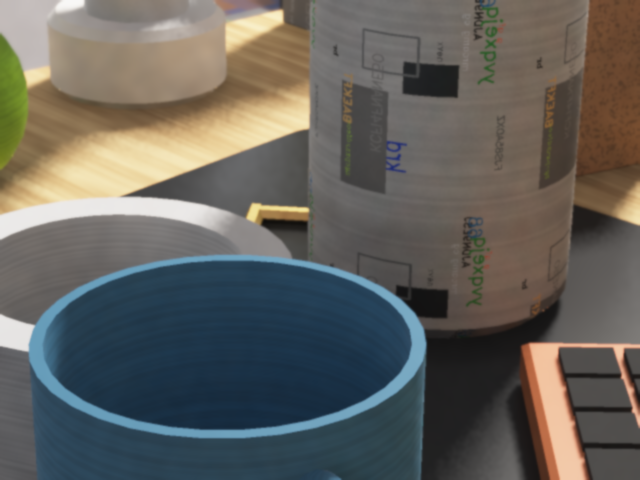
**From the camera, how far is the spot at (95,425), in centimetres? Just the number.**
32.7

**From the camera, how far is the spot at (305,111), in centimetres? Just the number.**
71.9

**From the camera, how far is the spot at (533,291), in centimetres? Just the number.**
52.2

